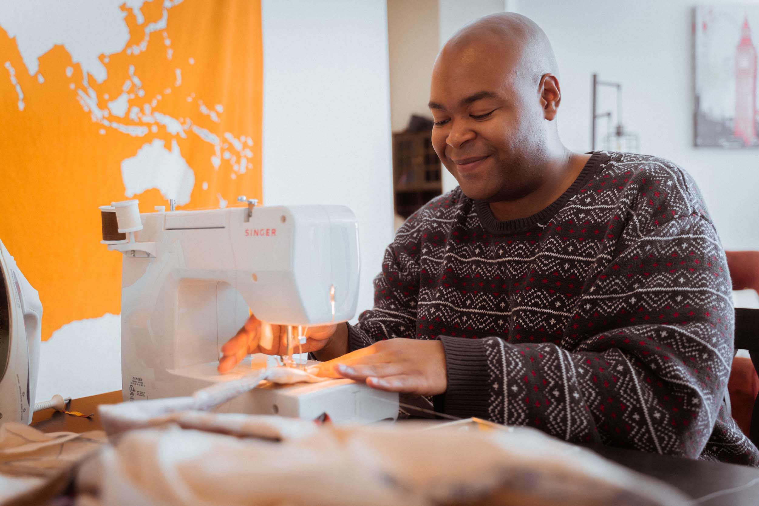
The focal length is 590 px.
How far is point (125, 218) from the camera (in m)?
1.12
